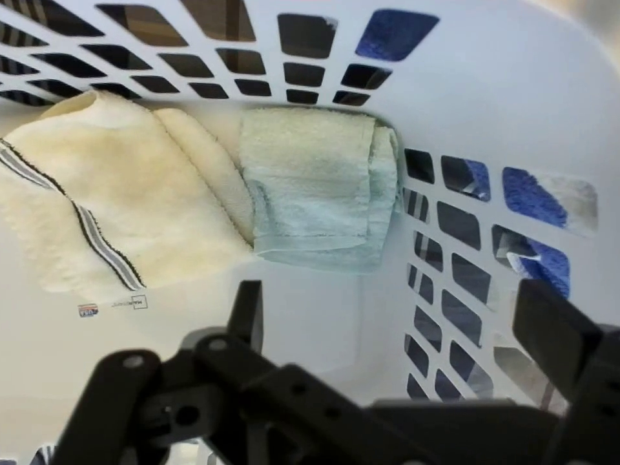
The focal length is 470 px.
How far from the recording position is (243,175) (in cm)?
37.9

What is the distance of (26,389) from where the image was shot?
1.434 ft

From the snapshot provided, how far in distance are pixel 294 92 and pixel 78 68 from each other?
13.2 cm

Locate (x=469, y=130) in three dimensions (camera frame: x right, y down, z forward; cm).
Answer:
(8.2, -5.2, 24.6)

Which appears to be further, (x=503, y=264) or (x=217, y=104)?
(x=217, y=104)

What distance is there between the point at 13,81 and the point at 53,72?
33 mm

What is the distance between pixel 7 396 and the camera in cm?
43.9

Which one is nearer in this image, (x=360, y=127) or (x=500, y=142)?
(x=500, y=142)

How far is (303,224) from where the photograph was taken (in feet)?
1.308

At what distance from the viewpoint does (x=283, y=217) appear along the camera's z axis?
39.5cm

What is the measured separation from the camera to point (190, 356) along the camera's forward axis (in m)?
0.114

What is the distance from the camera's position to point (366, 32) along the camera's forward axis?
0.647 ft

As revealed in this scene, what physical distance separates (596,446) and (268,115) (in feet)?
1.064

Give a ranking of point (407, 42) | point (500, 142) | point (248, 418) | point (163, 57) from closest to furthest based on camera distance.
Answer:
point (248, 418) < point (407, 42) < point (500, 142) < point (163, 57)

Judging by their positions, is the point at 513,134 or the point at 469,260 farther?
the point at 469,260

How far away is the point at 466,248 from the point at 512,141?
0.093 metres

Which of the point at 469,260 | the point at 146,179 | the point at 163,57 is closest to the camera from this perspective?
the point at 163,57

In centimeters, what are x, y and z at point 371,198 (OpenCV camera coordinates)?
(5.0, -2.8, 38.7)

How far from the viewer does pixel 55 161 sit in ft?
1.097

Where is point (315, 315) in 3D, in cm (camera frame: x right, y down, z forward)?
(0.5, 7.5, 42.8)

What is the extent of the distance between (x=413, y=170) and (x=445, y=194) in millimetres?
52

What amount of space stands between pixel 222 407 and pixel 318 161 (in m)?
0.275

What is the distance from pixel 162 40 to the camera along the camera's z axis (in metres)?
0.223
